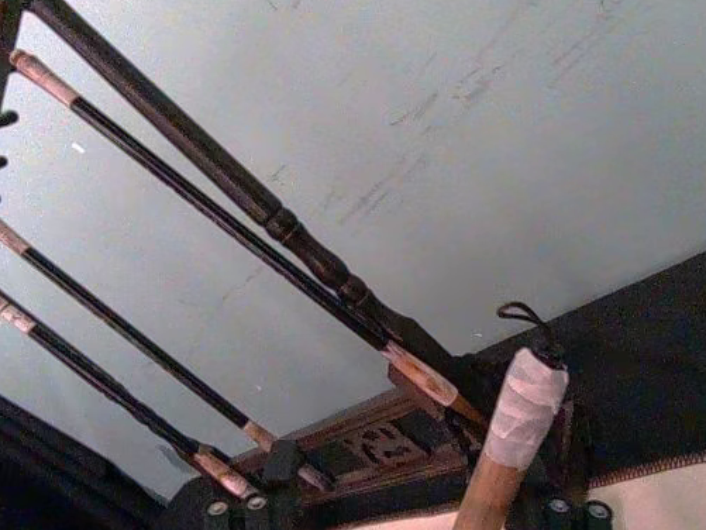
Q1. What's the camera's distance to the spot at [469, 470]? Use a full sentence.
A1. Seen from the camera, the spot at [469, 470] lies at a depth of 233 mm.

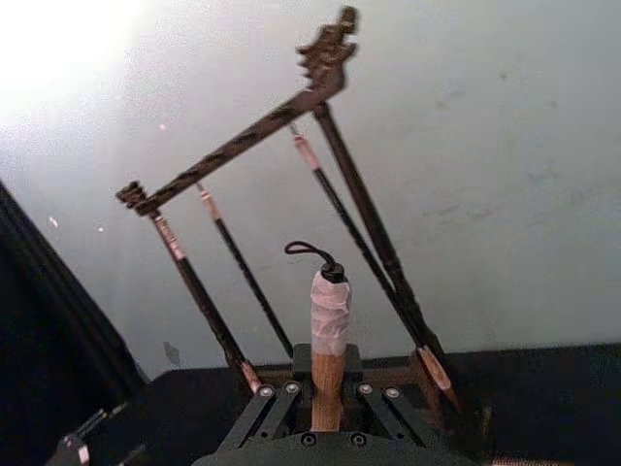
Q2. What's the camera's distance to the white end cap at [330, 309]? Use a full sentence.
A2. Seen from the camera, the white end cap at [330, 309] lies at a depth of 126 mm.

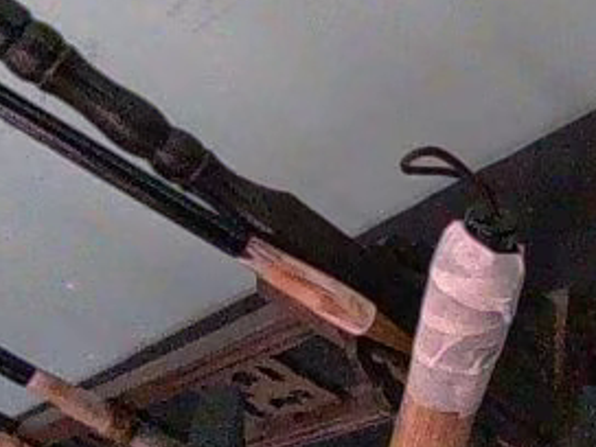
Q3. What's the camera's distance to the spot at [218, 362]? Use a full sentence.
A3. Seen from the camera, the spot at [218, 362] lies at a depth of 287 mm.

